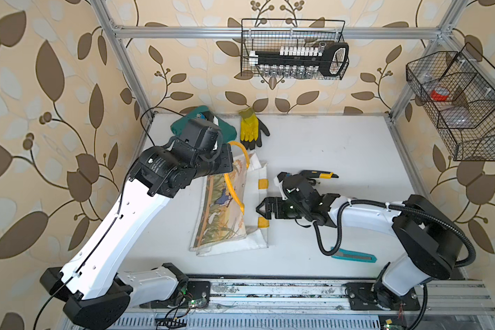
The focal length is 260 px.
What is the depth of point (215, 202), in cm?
90.0
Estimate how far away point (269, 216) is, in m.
0.79
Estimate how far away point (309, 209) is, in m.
0.69
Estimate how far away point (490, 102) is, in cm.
71.6
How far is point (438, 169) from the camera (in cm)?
97.7
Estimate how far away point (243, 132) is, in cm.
114.1
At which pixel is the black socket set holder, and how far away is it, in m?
(330, 58), 0.848 m
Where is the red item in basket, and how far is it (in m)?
(440, 94), 0.819 m
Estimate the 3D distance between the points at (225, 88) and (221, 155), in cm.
62.8
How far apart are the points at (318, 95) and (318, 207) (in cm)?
65.6
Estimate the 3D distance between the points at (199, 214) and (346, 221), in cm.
51.8
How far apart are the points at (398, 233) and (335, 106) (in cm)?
84.2
